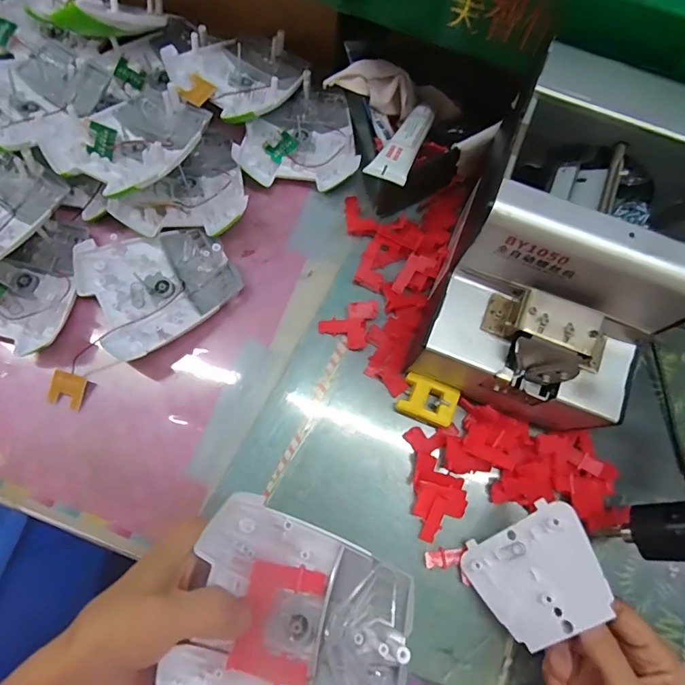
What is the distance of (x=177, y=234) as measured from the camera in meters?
0.358

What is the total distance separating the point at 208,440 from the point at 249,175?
0.697 ft

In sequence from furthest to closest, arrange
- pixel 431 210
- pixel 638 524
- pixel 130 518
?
pixel 431 210
pixel 130 518
pixel 638 524

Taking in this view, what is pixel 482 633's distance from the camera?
0.999ft

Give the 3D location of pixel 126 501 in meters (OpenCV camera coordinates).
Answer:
(-0.152, 0.111, 0.317)

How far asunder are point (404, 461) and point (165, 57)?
0.366m

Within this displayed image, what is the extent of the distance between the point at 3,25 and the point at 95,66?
98mm

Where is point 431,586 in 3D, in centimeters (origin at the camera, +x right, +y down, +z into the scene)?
(6.1, 16.6, 30.9)

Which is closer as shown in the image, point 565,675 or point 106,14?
point 565,675

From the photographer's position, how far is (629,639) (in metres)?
0.268

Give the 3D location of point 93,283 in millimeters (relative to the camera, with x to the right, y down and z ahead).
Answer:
(-189, -45, 343)

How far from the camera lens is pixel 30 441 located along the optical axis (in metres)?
0.323

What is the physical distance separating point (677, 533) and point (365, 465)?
0.631 ft

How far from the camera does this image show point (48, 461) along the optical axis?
0.319 meters

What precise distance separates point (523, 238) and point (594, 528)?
21.8 centimetres

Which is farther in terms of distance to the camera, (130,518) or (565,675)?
(130,518)

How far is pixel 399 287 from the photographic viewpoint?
0.354 meters

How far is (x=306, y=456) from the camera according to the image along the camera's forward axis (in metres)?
0.330

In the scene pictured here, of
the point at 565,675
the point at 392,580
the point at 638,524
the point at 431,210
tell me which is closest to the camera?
the point at 392,580

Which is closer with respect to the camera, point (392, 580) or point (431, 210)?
point (392, 580)

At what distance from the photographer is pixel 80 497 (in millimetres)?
316

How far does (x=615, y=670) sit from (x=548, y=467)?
117 millimetres

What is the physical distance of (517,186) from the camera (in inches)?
8.82
